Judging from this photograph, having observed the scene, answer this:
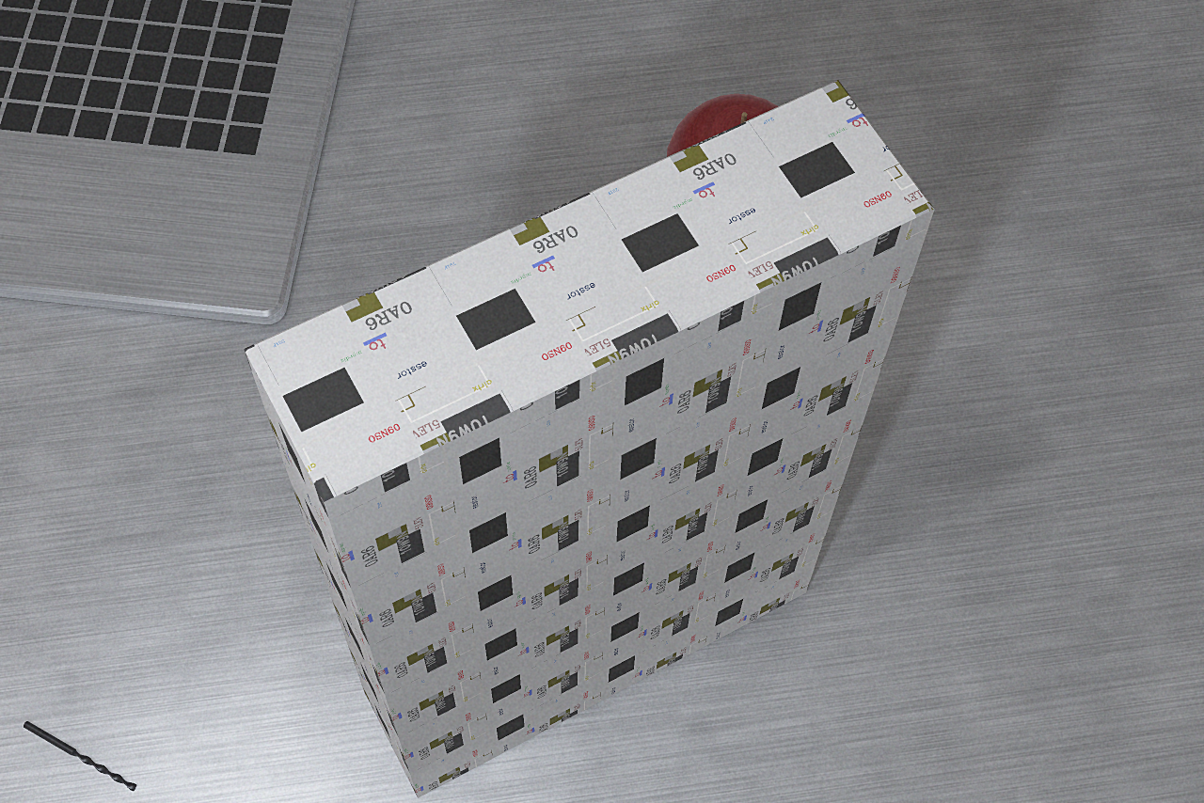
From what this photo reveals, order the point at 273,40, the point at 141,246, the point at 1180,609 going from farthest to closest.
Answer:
the point at 273,40, the point at 141,246, the point at 1180,609

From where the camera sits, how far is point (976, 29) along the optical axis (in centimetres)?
93.6

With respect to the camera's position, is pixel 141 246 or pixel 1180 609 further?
pixel 141 246

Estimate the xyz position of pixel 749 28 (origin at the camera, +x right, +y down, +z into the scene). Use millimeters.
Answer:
(78, -198, 934)

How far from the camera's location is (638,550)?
626mm

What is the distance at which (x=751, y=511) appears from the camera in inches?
25.78

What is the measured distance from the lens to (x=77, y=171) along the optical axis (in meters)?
0.87

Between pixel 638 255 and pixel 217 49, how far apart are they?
1.568 feet

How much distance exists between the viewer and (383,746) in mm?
757

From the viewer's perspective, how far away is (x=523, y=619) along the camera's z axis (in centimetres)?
62.4

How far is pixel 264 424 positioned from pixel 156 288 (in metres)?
0.09

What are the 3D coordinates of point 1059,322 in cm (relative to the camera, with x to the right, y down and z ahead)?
(22.2, -3.8, 85.6)

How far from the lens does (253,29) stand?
0.91 meters

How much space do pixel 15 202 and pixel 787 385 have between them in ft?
1.53

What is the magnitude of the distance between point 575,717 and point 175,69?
0.40 meters

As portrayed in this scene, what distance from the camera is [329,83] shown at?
900 millimetres

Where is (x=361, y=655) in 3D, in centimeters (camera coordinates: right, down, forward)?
(-8.8, 9.3, 64.5)

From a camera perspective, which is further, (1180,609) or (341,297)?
(341,297)

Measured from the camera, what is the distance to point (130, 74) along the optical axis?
35.38 inches

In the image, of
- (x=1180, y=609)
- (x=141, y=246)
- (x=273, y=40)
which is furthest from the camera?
(x=273, y=40)

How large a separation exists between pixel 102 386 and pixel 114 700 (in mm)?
155

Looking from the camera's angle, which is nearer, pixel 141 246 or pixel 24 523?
pixel 24 523

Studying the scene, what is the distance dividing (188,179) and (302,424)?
43.2 cm
